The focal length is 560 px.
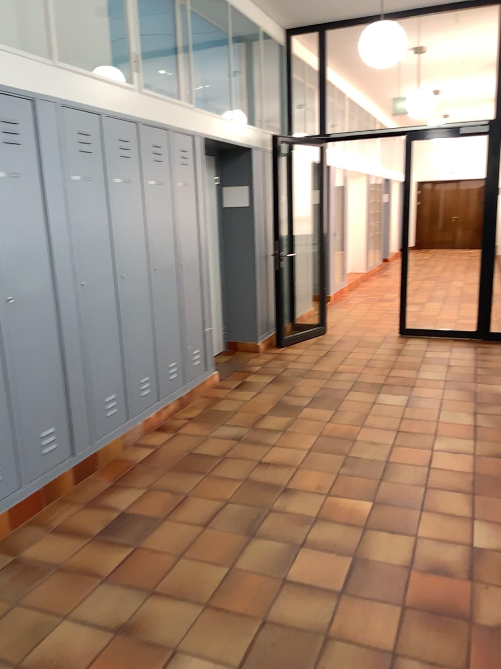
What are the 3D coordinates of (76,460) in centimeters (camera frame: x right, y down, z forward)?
(-105, 80, 337)

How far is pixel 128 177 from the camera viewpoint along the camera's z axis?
3752 millimetres

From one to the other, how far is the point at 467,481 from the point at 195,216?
2.92 metres

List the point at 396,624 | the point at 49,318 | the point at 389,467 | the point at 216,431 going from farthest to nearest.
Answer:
1. the point at 216,431
2. the point at 389,467
3. the point at 49,318
4. the point at 396,624

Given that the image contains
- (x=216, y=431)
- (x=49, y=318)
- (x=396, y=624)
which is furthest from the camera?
(x=216, y=431)

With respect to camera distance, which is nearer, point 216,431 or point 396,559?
point 396,559

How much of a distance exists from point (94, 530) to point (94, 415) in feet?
2.80

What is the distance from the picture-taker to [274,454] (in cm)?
364

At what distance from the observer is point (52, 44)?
3549mm

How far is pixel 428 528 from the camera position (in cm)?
278

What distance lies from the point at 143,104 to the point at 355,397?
280cm

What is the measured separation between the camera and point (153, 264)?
412cm

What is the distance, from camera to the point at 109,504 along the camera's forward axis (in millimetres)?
3084

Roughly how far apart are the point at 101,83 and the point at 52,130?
1.93 feet

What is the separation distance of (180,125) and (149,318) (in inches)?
60.7

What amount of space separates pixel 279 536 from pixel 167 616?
2.38 feet

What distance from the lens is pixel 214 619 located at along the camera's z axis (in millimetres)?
2186

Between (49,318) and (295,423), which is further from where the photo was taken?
(295,423)

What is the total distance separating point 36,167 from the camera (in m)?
2.94

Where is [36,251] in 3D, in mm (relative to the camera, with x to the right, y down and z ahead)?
(-1136, -406, 2967)

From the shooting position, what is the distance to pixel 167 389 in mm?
4395

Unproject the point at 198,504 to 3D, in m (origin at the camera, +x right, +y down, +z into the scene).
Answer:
(-0.28, 0.97, 3.05)
